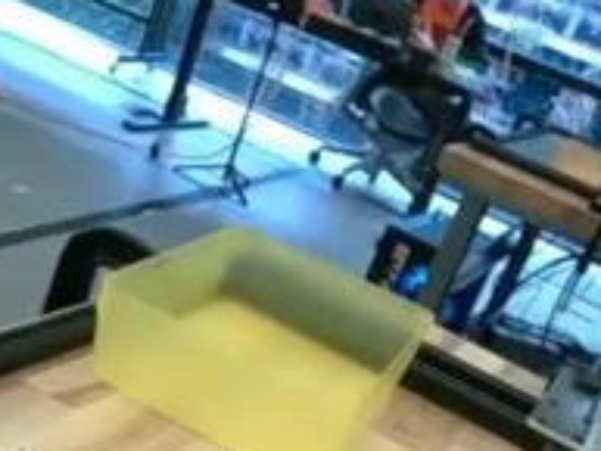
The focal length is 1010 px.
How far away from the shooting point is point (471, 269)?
284.7 centimetres

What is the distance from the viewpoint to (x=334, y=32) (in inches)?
166.15

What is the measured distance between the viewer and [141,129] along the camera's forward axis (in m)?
4.63

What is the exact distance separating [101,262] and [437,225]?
2.22m

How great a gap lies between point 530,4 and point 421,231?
85.49 inches

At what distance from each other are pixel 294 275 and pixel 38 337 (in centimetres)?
27.1

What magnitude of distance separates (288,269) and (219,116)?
4.18 m

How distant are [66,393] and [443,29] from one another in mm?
3721

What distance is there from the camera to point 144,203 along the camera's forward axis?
3759 mm

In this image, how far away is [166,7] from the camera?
5.09m

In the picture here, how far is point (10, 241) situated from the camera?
2975mm

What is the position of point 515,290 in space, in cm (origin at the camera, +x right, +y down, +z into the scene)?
(67.1, 21.3, 323.5)

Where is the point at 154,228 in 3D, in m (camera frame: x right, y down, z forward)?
(-0.516, 0.016, 3.541)

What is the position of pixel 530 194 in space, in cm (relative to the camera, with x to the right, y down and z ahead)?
(45.5, -5.6, 207.8)

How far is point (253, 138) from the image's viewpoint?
4.95 m

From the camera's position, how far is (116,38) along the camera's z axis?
5.18 meters

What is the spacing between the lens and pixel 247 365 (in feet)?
2.01
